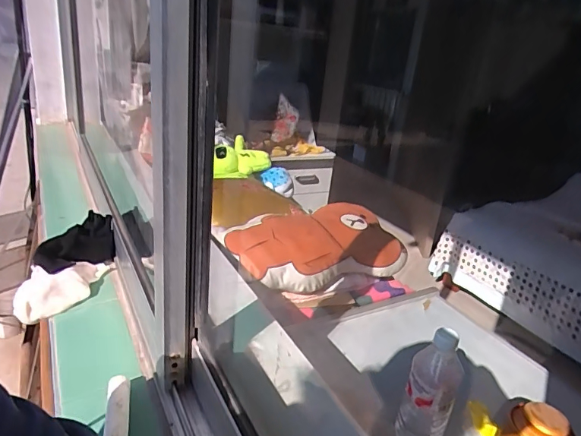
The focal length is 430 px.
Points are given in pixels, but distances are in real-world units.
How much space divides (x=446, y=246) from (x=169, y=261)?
2.218 meters

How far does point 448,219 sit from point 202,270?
2297 millimetres

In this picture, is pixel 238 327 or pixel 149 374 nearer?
pixel 149 374

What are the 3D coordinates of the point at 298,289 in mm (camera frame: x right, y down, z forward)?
(19, 161, 971)

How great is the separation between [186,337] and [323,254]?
0.522 metres

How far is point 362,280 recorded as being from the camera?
1109 mm

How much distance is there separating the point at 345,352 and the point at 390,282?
306 millimetres

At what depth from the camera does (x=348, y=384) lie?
811 millimetres

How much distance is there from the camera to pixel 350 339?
0.910 meters

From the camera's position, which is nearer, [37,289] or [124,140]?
[37,289]

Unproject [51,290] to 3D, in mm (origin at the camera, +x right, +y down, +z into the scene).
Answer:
(-375, 114, 677)

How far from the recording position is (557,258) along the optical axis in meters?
2.036

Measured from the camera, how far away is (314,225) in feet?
3.451

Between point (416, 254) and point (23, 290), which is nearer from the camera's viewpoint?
point (23, 290)

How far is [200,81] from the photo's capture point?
414 mm

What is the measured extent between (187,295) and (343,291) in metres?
0.614

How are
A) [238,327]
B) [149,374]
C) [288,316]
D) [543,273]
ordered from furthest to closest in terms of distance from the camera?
[543,273]
[288,316]
[238,327]
[149,374]

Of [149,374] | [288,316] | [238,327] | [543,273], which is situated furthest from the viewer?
[543,273]

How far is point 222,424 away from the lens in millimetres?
501

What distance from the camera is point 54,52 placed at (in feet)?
5.353

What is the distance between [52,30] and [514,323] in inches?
95.57

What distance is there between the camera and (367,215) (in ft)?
3.819

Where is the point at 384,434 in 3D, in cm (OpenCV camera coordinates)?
(15.7, 36.0, 71.9)
